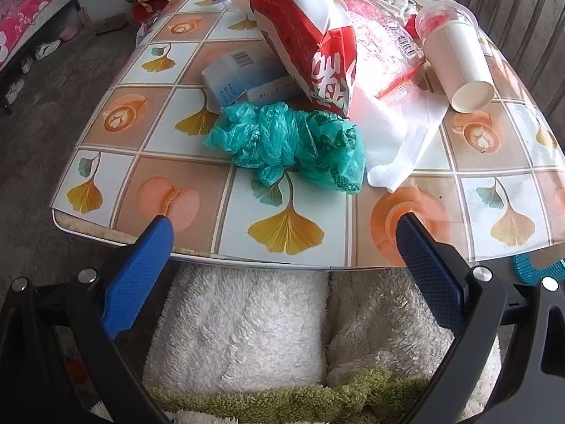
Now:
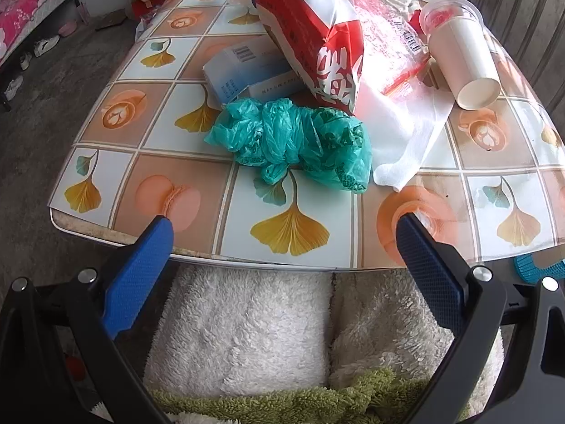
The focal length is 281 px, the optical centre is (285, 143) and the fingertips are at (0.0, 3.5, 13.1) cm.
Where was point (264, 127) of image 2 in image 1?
[261, 130]
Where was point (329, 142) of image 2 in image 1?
[323, 144]
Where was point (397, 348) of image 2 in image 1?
[393, 347]
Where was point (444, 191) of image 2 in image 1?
[438, 192]
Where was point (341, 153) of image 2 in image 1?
[334, 154]
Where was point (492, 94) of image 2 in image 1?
[486, 97]
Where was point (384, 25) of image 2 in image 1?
[379, 30]
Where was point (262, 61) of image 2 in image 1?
[260, 66]
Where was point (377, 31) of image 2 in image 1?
[372, 36]
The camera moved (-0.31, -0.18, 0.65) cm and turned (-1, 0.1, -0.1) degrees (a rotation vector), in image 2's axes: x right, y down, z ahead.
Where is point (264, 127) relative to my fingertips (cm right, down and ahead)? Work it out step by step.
In image 1: (261, 130)
Lens distortion: small
Corrected for the turn = (261, 130) rotated by (1, -0.1, 0.1) degrees = (261, 125)
Shift in x = 261 − 264 = -3 px, too small to triangulate
Estimated depth ≈ 18.4 cm
Right of the camera = (x − centre x) × depth / focal length = (264 − 285) × 18.4 / 281 = -1.4 cm
Down from the camera = (y − centre y) × depth / focal length = (127 − 143) × 18.4 / 281 = -1.0 cm
Offset = (right, down, depth) − fingertips = (-1.4, -1.0, 18.4) − (0.0, 3.5, 13.1) = (-1.4, -4.5, 5.3) cm
If I closed now, would that point be between the fingertips? no
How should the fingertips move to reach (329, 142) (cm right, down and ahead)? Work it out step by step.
In image 1: (323, 144)
Lens distortion: small
Corrected for the turn = (323, 144) rotated by (1, -0.1, 0.1) degrees = (323, 139)
Shift in x = 323 − 329 = -6 px, too small to triangulate
Estimated depth ≈ 18.1 cm
Right of the camera = (x − centre x) × depth / focal length = (329 − 285) × 18.1 / 281 = 2.8 cm
Down from the camera = (y − centre y) × depth / focal length = (142 − 143) × 18.1 / 281 = -0.1 cm
Offset = (right, down, depth) − fingertips = (2.8, -0.1, 18.1) − (0.0, 3.5, 13.1) = (2.8, -3.6, 5.0) cm
If I closed now, would that point be between the fingertips? no
